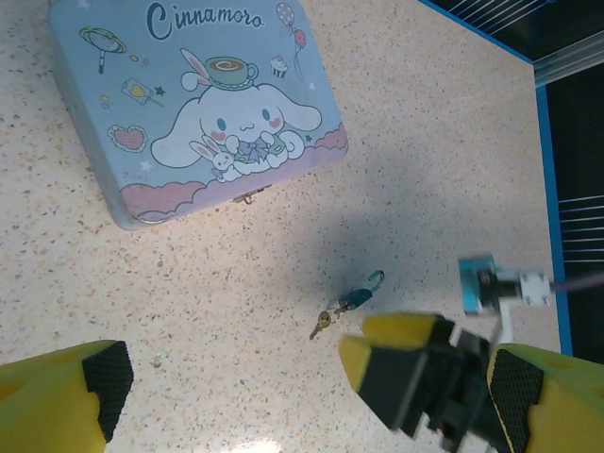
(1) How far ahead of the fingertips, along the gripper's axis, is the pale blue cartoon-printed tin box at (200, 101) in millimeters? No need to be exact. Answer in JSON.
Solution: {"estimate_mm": 169}
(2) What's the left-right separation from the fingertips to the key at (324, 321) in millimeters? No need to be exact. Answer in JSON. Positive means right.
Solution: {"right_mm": 16}
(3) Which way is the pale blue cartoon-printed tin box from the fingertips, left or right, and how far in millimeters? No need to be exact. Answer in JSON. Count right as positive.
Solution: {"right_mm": -67}
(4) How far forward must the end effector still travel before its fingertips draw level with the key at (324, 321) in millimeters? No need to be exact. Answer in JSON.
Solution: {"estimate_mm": 206}
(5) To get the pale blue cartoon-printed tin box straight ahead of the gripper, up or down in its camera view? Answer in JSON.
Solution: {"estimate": "up"}
